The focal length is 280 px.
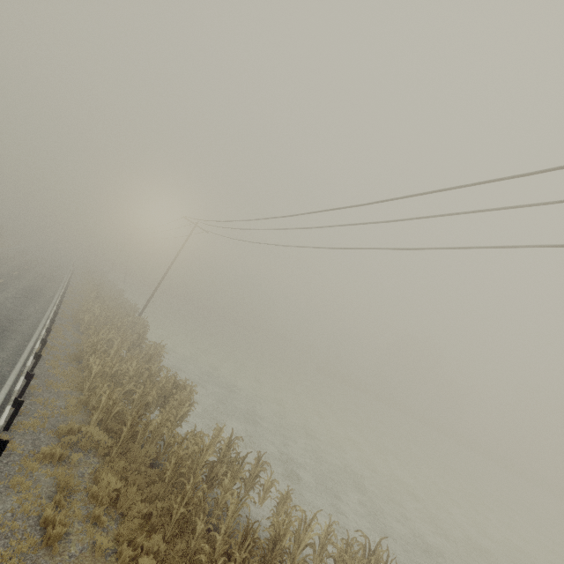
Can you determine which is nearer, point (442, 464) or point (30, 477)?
point (30, 477)

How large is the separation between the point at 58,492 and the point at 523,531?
31822 millimetres

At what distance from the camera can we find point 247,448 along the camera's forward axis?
1464cm

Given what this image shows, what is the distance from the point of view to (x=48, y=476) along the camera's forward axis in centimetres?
746

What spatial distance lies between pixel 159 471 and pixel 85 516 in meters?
2.46

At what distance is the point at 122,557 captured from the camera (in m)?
6.22

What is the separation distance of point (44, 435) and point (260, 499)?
7.66 metres

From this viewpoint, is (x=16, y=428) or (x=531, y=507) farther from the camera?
(x=531, y=507)

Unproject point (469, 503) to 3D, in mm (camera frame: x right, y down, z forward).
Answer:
(15056, 17819, 22672)

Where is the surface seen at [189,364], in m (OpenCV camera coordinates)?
(-8.14, 7.29, 24.94)

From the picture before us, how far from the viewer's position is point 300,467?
15.3 metres

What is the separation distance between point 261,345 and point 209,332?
65.5 ft

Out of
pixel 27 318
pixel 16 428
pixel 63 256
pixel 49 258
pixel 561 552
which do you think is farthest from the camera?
pixel 63 256

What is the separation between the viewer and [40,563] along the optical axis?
5586mm

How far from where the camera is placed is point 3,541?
5672 millimetres

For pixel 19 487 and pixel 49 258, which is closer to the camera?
pixel 19 487

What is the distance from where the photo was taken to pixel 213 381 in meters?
23.2

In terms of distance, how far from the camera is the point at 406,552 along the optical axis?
12062 millimetres

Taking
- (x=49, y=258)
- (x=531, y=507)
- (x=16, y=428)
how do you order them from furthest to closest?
1. (x=49, y=258)
2. (x=531, y=507)
3. (x=16, y=428)

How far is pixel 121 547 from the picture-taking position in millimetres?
6445
